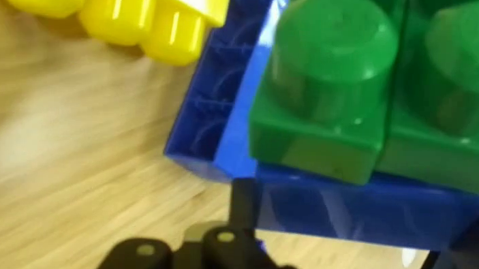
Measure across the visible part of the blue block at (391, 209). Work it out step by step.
Actual size ≈ 6.0 cm
Edge pixels: (253, 192), (473, 220)
Size in the image = √((473 - 253)² + (220 - 192)²) = 222 px
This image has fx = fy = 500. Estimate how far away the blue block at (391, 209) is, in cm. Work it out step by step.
Depth = focal length · actual size / size in the image = 500 · 6.0 / 222 = 13.5 cm
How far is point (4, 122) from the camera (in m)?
0.17
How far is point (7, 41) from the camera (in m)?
0.17
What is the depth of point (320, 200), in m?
0.13
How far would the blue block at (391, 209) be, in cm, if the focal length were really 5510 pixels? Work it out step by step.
Depth = focal length · actual size / size in the image = 5510 · 6.0 / 222 = 148.9 cm
